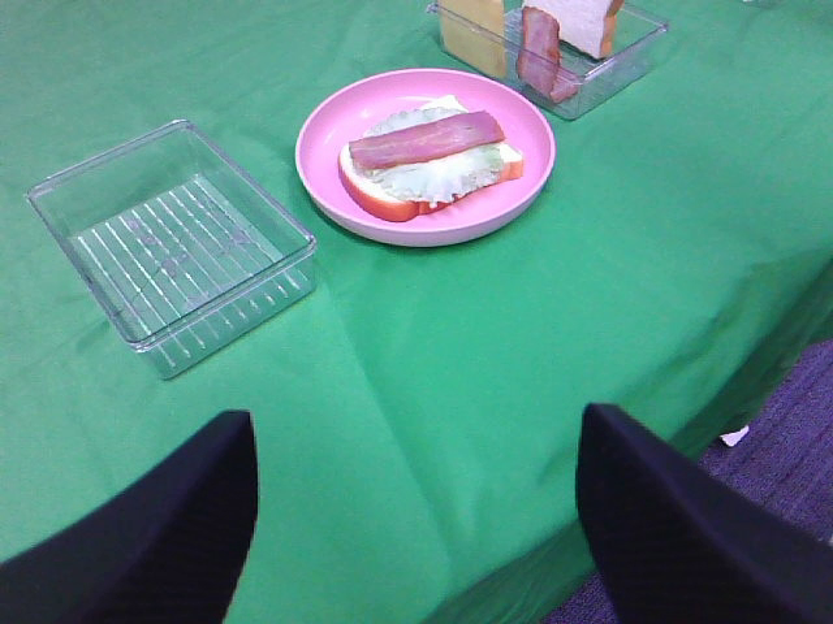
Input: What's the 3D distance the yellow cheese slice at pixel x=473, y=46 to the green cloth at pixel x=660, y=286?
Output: 31.2 centimetres
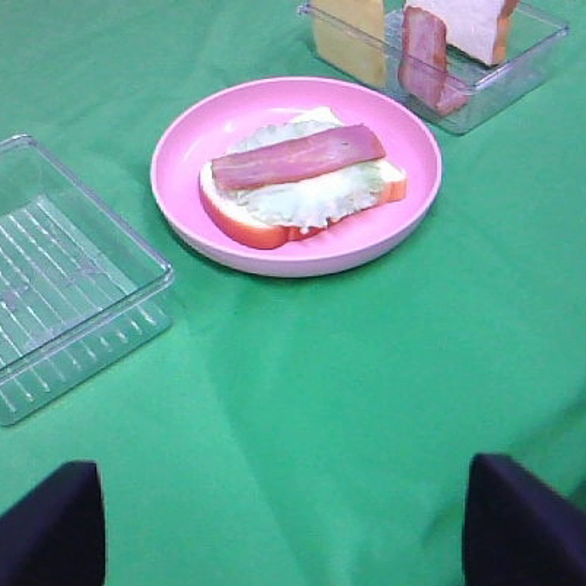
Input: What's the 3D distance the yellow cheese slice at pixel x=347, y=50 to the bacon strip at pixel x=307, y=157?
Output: 16.3 centimetres
